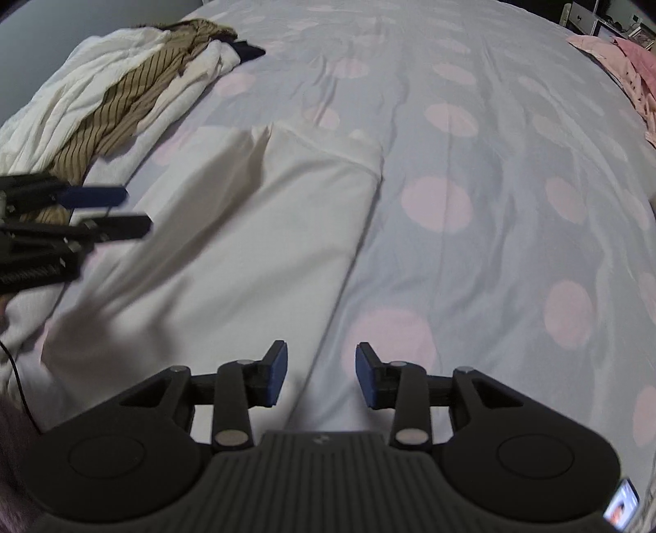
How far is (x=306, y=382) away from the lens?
0.708 feet

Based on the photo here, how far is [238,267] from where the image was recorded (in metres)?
0.26

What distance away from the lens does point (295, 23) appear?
1.737 ft

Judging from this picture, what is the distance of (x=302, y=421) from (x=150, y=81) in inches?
18.86

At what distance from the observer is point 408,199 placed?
28.3 cm

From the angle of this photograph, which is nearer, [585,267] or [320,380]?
[320,380]

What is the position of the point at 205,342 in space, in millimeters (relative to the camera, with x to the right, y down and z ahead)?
(-98, 54, 230)

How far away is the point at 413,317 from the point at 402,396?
6.32 inches

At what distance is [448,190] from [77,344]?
400 mm

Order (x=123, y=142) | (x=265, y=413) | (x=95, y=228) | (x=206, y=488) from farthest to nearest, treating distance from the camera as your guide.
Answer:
(x=123, y=142) > (x=265, y=413) > (x=95, y=228) > (x=206, y=488)

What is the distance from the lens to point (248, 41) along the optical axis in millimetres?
493

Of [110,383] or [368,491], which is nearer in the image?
[368,491]

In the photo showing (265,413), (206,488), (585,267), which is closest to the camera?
(206,488)

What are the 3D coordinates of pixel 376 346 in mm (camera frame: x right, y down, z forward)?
(37, 53, 226)

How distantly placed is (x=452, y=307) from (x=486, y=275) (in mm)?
48

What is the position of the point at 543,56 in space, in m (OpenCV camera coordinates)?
(0.563, -0.569, 0.491)

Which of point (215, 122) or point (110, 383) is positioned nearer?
point (110, 383)

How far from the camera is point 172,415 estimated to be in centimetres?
6.7

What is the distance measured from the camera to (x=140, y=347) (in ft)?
0.75

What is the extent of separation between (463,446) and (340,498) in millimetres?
30

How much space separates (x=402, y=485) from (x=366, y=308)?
0.19 m

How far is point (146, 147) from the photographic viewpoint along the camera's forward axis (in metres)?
0.32

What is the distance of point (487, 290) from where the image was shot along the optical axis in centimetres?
24.1
